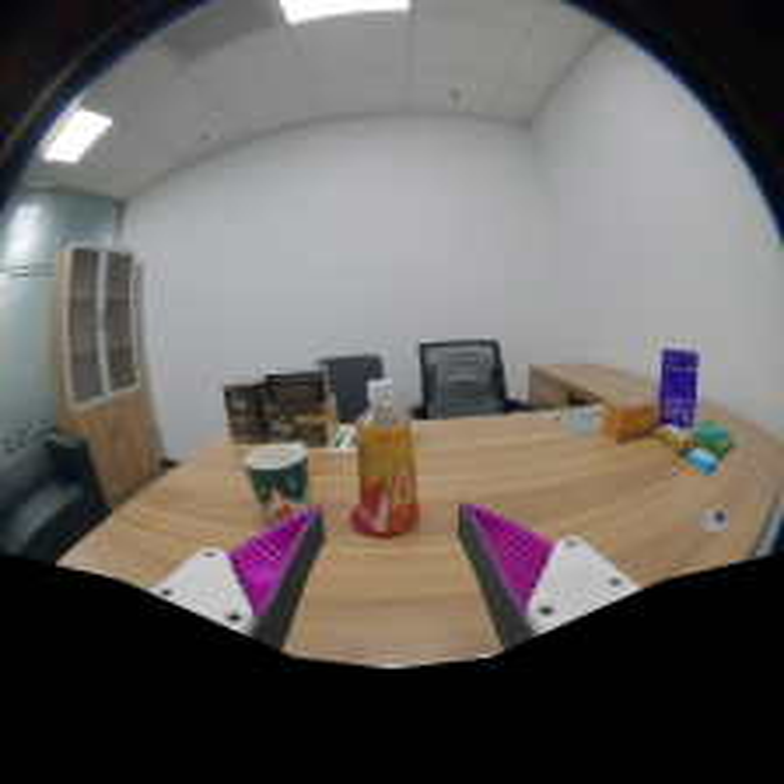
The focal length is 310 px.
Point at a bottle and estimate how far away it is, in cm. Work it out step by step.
Location: (386, 456)
Edges: (358, 459), (414, 455)
Span in pixels = √((414 − 358)² + (459 − 455)²) = 56 px
Physical span ≈ 6.4 cm
Distance = focal length × physical span ÷ span in pixels = 310 × 6.4 ÷ 56 = 35.4 cm
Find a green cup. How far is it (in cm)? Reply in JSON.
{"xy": [278, 474], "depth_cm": 34.9}
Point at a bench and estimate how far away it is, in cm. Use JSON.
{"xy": [631, 491], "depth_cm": 34.5}
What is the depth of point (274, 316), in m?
1.78
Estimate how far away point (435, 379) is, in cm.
141.3
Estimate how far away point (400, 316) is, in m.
1.80
